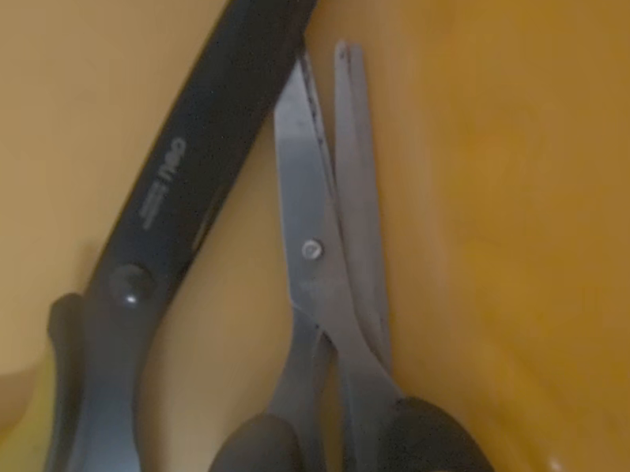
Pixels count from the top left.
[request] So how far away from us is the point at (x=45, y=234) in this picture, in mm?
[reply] 108 mm
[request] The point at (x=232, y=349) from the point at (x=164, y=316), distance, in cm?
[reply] 1.5 cm
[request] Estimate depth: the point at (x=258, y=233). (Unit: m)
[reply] 0.104 m
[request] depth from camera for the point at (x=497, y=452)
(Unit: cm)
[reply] 10.3 cm
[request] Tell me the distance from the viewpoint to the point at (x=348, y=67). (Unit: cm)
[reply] 9.7 cm
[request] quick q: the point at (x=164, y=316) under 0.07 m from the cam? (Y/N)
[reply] N
